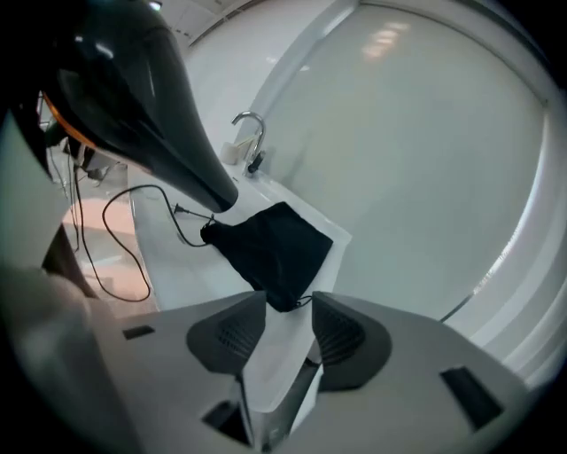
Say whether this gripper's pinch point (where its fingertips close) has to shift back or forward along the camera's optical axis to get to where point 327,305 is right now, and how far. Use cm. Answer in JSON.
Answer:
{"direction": "back", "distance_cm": 2.3}

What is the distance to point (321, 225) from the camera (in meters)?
0.496

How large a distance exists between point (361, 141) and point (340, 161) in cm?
12.9

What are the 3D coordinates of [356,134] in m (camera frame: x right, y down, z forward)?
(0.307, -0.397, 0.478)

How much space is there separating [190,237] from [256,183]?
34.3 centimetres

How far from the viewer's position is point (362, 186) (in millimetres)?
512

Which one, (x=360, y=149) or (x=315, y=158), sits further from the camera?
(x=315, y=158)

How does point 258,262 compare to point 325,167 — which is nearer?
point 258,262

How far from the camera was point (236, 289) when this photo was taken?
0.165m

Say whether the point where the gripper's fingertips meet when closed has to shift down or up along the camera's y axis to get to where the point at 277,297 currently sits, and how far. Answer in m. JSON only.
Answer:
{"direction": "down", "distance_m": 0.050}

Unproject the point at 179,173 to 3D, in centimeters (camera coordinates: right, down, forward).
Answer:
(-8.4, -4.1, 8.4)

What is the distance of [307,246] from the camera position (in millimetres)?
347

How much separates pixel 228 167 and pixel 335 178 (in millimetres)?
501

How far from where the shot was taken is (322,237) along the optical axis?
1.409 feet

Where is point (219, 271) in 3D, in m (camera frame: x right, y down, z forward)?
(-0.096, 0.067, 0.174)

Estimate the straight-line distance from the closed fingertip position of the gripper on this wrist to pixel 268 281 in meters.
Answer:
0.096

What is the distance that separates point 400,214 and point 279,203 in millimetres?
501

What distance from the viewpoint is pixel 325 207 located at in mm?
605

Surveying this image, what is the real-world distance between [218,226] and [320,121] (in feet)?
2.124

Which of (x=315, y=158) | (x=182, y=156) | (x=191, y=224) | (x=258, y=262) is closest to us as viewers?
(x=182, y=156)

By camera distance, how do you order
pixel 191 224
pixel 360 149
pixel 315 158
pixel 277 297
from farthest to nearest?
pixel 315 158 → pixel 360 149 → pixel 191 224 → pixel 277 297

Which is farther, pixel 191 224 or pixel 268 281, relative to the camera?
pixel 191 224

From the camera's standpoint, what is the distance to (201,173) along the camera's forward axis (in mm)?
99

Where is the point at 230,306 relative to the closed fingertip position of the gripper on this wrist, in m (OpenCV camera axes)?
(-0.027, -0.004, -0.036)

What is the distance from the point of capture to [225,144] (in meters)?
0.553

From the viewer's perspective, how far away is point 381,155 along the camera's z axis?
44.9 centimetres

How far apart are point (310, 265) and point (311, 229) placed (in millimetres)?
178
